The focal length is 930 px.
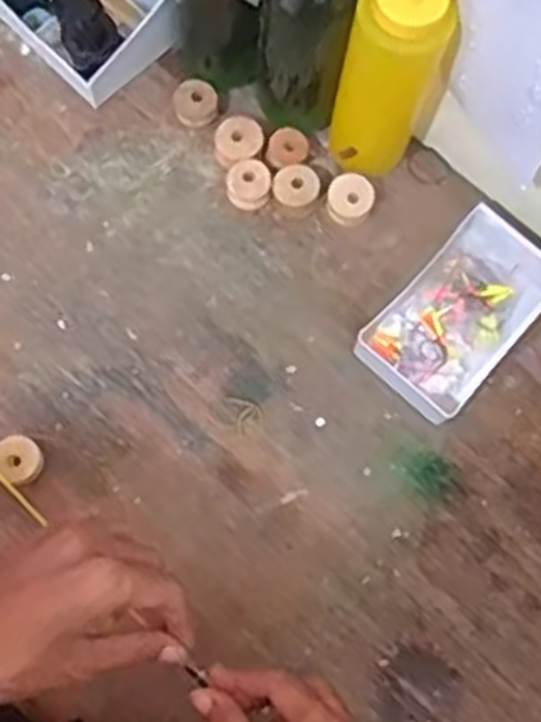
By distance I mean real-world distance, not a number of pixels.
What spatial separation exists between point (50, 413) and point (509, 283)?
1.099 ft

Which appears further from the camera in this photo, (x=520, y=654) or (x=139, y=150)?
(x=139, y=150)

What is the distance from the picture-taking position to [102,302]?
2.171 ft

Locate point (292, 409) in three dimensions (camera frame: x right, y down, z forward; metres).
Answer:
(0.015, 0.033, 0.650)

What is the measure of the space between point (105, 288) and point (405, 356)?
218mm

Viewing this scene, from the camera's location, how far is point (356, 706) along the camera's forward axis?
0.60 metres

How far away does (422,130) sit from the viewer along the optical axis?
692 millimetres

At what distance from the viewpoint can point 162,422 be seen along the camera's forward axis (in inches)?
25.36

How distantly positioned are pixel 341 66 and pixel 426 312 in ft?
0.58

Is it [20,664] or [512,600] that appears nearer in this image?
[20,664]

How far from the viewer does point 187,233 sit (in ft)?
2.22

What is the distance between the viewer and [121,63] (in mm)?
670

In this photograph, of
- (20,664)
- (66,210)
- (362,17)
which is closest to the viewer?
(20,664)

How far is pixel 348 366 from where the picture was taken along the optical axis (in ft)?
2.16

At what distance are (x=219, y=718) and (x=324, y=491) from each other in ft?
0.60

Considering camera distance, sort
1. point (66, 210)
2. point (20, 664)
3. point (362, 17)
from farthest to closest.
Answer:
point (66, 210), point (362, 17), point (20, 664)

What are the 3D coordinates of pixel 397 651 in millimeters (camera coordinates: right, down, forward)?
(82, 187, 614)

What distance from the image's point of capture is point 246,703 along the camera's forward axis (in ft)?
1.70

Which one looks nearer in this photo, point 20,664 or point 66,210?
point 20,664

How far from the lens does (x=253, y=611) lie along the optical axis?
61.4 centimetres

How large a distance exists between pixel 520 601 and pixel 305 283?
0.26 m

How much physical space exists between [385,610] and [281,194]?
29.4cm

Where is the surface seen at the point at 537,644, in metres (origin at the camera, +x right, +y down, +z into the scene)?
(0.173, 0.184, 0.617)
